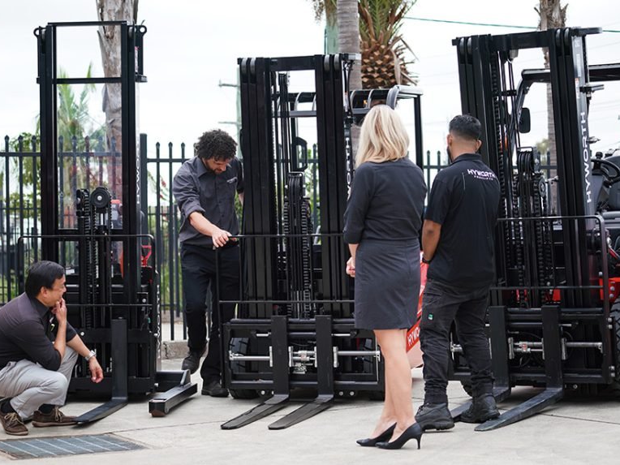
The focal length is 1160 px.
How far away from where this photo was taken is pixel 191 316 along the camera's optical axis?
927cm

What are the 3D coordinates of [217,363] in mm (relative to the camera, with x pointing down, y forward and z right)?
(1054, 9301, -745)

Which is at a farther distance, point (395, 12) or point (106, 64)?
point (395, 12)

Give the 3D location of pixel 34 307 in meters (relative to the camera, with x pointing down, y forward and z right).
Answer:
(0.50, 7.70, -1.83)

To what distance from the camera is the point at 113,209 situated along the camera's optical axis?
897cm

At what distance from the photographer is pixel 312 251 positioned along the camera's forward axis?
896 cm

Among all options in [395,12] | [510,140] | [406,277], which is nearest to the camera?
[406,277]

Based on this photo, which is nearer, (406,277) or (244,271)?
(406,277)

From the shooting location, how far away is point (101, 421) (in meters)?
8.13

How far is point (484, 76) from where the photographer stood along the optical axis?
28.5 ft

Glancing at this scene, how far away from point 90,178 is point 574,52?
152 inches

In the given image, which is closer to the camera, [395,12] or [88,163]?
[88,163]

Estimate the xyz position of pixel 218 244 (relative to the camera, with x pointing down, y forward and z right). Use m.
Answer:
(0.09, 8.65, -0.68)

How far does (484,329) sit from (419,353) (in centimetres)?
199

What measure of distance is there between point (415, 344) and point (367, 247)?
107 inches

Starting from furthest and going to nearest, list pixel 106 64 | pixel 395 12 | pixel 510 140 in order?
1. pixel 395 12
2. pixel 106 64
3. pixel 510 140

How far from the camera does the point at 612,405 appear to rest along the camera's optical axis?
8.39 m

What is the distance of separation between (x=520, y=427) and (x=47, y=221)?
12.9ft

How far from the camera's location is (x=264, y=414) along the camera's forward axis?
8.14m

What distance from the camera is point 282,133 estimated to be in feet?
29.8

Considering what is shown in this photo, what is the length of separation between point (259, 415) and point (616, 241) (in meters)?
3.23

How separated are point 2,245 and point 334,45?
9.92m

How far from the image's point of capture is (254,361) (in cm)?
885
